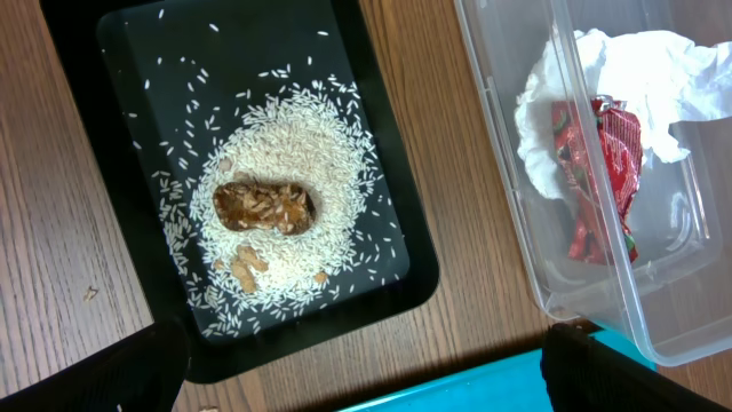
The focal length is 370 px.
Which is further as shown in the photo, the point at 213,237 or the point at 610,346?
the point at 610,346

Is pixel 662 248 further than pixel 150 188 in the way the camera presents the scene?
Yes

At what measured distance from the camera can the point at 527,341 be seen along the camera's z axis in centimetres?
31.8

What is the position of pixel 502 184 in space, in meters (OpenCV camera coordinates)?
(0.114, -0.019, 0.312)

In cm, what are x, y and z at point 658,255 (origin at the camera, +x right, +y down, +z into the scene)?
(26.4, 4.4, 33.3)

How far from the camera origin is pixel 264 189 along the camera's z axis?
0.873 feet

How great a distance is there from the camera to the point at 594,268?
259mm

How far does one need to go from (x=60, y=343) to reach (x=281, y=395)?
158 millimetres

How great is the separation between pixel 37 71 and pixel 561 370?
34.0cm

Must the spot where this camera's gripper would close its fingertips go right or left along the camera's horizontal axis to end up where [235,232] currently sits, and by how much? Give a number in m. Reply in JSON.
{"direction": "left", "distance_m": 0.095}

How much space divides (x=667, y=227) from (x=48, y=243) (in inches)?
19.65

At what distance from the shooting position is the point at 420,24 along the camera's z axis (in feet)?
0.97

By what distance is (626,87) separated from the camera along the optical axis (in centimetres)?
29.4

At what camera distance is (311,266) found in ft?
0.92

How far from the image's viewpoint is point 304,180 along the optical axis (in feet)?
0.92

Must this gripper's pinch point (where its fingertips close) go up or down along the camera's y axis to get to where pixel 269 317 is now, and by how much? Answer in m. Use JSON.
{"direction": "down", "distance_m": 0.049}

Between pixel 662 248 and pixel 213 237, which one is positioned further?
pixel 662 248

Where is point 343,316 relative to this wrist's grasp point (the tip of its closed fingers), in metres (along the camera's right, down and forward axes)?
(-0.016, 0.048, 0.184)

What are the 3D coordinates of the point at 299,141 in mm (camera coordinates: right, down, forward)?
(-51, -49, 278)

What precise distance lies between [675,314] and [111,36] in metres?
0.46

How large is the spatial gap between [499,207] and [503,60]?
0.12 m

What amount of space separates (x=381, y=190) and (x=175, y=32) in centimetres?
18.8

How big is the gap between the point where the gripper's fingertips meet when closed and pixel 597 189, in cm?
18.1

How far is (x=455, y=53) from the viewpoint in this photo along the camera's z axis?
0.992ft

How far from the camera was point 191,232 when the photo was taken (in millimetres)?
266
